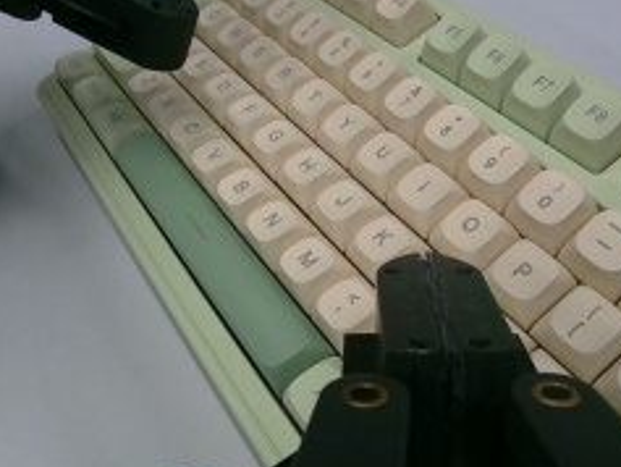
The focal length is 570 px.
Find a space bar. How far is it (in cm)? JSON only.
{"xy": [276, 334], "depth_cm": 14.6}
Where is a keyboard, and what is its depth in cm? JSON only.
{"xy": [365, 129], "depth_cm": 17.6}
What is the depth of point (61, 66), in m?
0.238
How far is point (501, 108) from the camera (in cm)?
17.2
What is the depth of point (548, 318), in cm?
13.1
